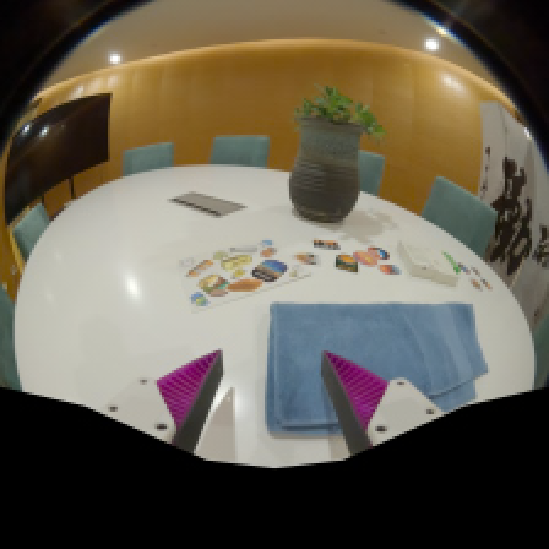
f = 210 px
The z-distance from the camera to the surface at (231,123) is 93.7 in.
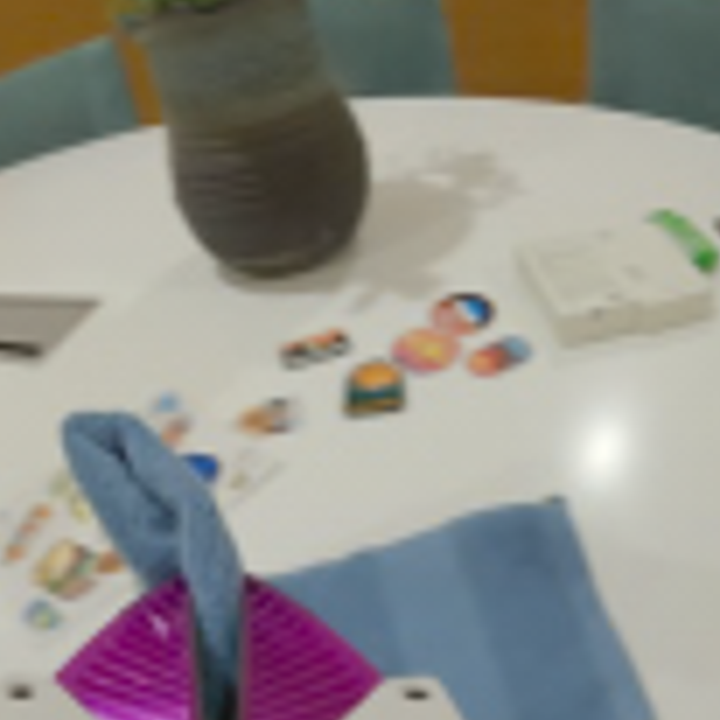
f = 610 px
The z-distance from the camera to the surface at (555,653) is 10.6 in.
